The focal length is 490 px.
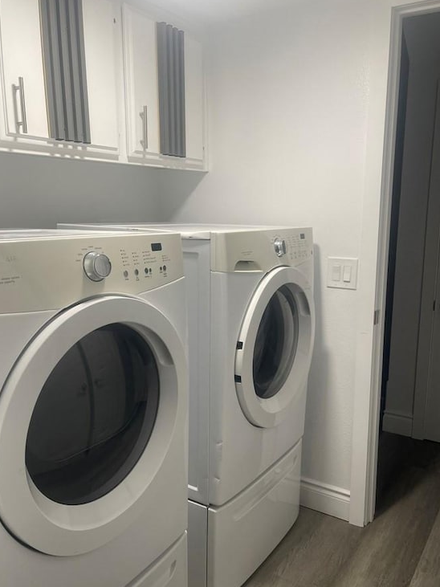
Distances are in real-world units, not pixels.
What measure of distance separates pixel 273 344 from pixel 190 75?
3.90ft

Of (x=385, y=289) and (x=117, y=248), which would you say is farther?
(x=385, y=289)

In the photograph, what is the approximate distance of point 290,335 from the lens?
193 centimetres

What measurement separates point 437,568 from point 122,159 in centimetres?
196

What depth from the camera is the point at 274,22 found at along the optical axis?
2112mm

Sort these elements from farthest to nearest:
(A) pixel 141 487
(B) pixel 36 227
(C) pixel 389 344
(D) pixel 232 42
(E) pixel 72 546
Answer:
(C) pixel 389 344 → (D) pixel 232 42 → (B) pixel 36 227 → (A) pixel 141 487 → (E) pixel 72 546

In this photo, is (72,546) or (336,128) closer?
(72,546)

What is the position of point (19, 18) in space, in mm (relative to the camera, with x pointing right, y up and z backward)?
(-553, 757, -1397)

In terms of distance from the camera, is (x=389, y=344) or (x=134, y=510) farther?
(x=389, y=344)

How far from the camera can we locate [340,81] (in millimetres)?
1984

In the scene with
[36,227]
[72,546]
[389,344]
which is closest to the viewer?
[72,546]

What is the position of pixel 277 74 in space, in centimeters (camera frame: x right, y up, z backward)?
(24, 93, -213)

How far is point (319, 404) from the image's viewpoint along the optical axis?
2203 mm

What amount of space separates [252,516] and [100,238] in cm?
123

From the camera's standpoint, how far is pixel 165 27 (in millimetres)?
1941

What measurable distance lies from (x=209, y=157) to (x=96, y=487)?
1628 millimetres

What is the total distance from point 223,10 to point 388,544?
2308 millimetres

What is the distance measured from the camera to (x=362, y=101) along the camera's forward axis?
195 centimetres

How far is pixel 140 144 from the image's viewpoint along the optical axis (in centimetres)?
187

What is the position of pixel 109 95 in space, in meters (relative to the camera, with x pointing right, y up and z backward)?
(-0.38, 0.68, -1.72)

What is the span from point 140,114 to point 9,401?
1.30 m

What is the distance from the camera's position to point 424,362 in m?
2.85

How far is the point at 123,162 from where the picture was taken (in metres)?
1.82
